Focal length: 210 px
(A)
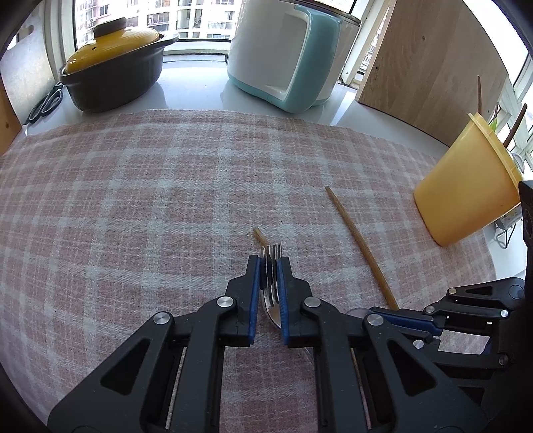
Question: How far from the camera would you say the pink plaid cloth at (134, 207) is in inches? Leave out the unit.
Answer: 5.3

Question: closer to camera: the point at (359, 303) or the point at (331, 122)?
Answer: point at (359, 303)

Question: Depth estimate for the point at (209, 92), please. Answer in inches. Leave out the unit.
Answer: 9.4

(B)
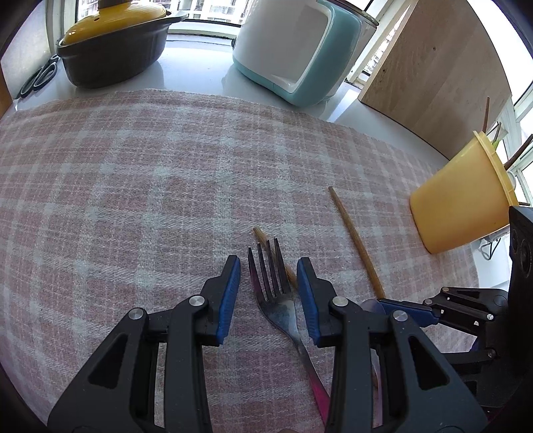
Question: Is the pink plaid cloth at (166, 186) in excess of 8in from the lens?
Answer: No

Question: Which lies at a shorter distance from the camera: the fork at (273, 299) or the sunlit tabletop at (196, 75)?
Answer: fork

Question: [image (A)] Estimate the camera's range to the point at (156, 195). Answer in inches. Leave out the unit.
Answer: 5.7

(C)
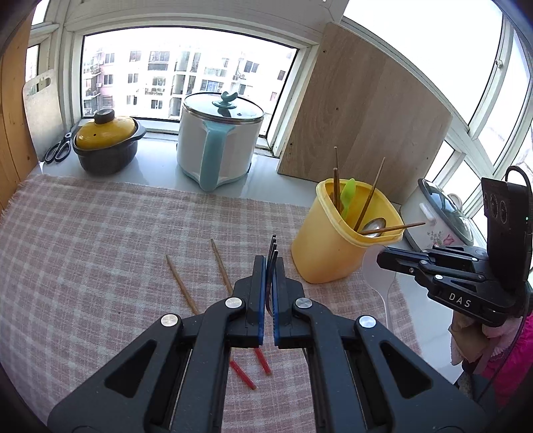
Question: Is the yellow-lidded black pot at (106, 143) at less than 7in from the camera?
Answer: No

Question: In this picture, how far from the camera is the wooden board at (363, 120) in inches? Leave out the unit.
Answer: 17.8

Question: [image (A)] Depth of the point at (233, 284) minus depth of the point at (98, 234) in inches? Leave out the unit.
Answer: -0.9

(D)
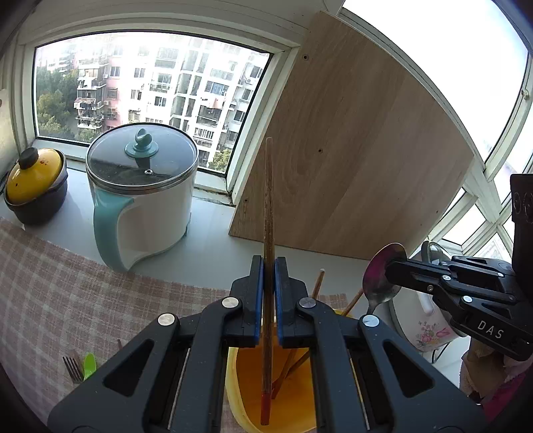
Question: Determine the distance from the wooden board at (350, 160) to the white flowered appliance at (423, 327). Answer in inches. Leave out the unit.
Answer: 14.6

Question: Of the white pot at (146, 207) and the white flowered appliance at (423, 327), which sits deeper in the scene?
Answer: white flowered appliance

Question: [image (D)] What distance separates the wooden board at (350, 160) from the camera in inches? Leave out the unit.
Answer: 12.5

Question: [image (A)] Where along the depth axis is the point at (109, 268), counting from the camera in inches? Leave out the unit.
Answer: 4.2

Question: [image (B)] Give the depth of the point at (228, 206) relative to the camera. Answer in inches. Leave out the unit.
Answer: 5.6

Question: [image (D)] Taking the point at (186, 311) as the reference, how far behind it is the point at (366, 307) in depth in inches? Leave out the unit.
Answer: 4.9

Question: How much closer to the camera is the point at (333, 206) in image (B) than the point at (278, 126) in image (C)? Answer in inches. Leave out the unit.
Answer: 14.2

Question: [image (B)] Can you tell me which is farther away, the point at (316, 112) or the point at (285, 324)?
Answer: point at (316, 112)

